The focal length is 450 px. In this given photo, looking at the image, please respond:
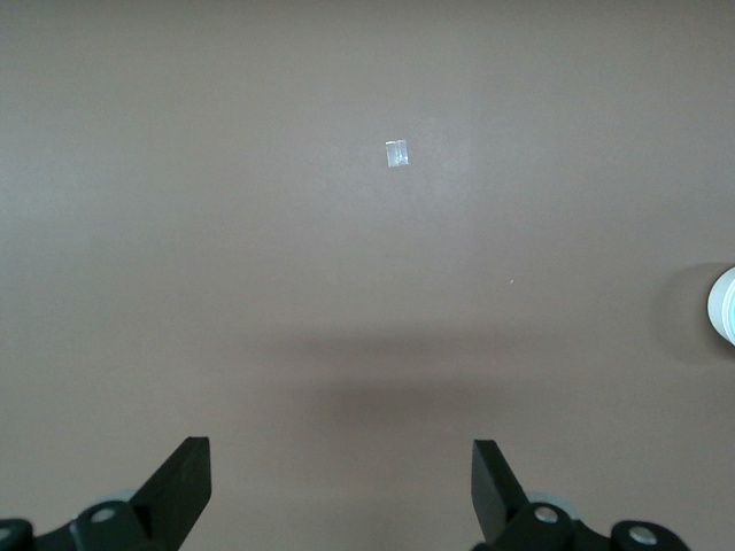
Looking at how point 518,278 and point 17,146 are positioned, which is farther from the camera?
point 17,146

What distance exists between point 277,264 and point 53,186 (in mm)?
318

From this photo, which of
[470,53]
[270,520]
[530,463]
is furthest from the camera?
[270,520]

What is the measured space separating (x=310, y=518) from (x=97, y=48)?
2.197 ft

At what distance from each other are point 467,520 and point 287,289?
38.0cm

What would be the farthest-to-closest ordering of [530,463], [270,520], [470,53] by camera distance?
1. [270,520]
2. [530,463]
3. [470,53]

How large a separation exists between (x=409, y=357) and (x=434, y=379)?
0.139 ft

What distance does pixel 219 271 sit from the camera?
1.879 ft

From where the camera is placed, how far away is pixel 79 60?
56.1cm

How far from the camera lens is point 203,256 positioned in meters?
0.57

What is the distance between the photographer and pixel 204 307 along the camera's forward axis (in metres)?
0.58

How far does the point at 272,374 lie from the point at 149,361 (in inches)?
6.70

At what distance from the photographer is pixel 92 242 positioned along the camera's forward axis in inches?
23.04

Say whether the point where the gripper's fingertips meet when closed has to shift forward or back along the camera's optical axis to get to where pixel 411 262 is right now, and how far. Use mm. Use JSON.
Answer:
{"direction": "forward", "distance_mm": 385}

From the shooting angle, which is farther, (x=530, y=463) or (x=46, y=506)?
(x=46, y=506)

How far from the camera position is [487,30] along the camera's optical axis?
51.3cm

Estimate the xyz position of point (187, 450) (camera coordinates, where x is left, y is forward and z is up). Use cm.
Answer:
(5.7, 13.7, -5.3)

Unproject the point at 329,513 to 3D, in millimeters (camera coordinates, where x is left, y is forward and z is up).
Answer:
(56, 593, -313)

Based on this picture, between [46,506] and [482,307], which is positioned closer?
[482,307]

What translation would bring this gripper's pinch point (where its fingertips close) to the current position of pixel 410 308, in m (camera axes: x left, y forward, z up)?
(-0.059, 0.391, 0.028)

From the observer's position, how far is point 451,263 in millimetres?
545

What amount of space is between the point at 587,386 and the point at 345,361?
0.30 m

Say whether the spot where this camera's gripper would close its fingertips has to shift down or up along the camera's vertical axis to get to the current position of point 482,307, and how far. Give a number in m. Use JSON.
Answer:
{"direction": "up", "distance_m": 0.030}

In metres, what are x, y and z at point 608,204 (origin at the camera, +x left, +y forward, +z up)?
(-0.279, 0.521, 0.089)

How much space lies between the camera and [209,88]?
54.9cm

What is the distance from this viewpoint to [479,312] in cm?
54.8

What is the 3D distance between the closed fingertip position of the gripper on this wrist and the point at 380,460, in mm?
450
